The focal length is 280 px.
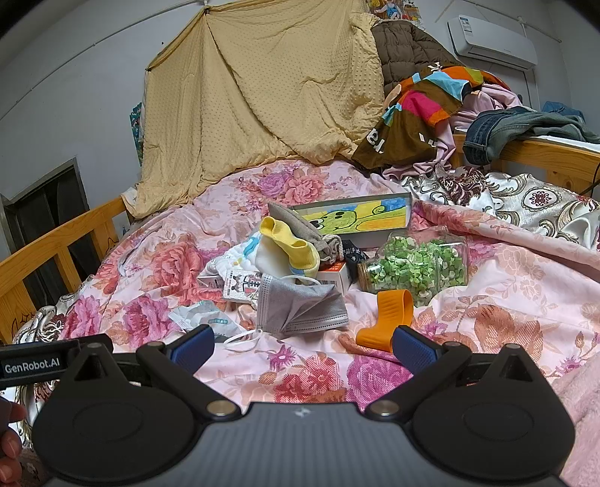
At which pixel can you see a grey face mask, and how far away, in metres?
(300, 307), 0.307 metres

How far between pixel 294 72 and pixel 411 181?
2.782ft

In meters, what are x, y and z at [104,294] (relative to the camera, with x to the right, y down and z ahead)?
(-0.345, 0.059, 0.391)

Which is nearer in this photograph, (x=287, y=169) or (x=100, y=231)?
(x=100, y=231)

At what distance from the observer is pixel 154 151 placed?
1.155 m

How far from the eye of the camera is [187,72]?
111.6 cm

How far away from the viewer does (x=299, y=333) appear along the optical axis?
329mm

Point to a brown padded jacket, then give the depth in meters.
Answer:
(409, 52), 0.827 meters

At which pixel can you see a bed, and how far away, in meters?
(487, 300), 0.274 meters

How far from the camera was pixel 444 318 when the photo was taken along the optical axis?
0.292m

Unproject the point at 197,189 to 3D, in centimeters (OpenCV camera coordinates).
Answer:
(-41.0, -27.4, 99.4)

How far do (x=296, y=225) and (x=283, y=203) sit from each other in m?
0.487

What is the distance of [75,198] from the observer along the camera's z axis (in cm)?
133.9

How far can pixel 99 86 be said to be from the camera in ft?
3.579

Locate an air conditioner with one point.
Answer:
(491, 41)

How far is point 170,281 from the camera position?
0.466 metres

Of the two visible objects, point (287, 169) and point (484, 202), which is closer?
point (484, 202)

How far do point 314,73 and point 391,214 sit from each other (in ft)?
3.026

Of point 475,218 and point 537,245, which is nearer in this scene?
point 537,245

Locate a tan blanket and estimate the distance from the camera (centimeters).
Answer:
(254,104), 109.3 centimeters

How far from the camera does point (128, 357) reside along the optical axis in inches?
3.12

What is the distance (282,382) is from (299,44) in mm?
1479

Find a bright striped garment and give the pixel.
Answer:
[423, 109]
